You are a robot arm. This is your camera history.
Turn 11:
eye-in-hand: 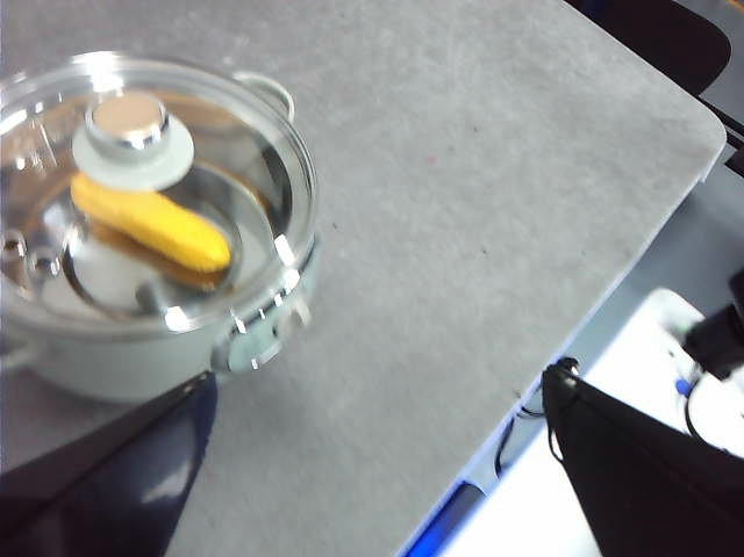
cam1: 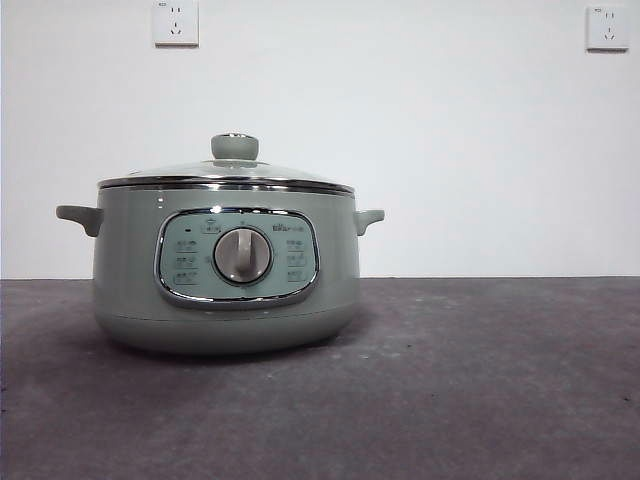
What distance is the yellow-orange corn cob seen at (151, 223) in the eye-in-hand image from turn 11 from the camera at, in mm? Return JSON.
{"estimate_mm": 407}

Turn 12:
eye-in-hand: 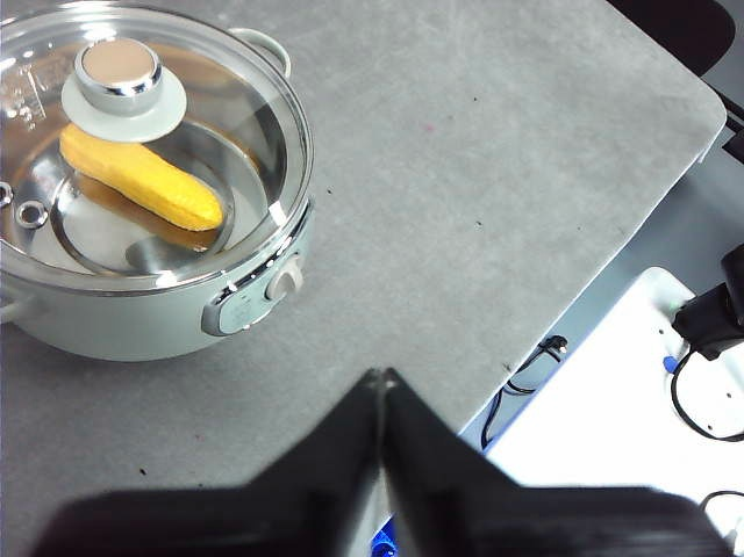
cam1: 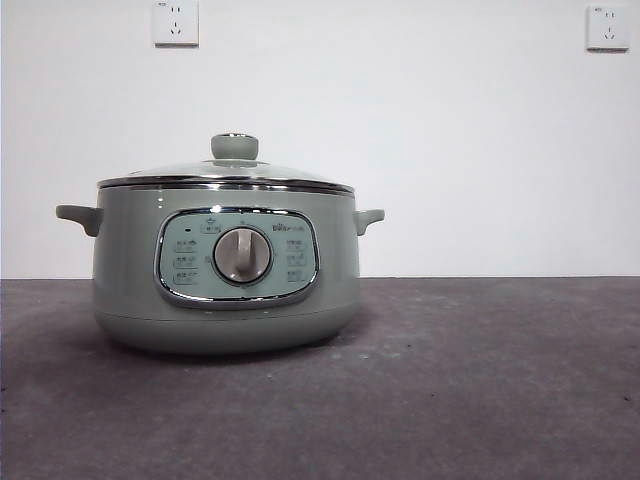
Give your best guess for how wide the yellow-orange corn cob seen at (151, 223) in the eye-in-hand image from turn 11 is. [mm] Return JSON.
{"estimate_mm": 43}

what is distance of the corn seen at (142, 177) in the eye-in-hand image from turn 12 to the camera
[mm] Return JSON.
{"estimate_mm": 395}

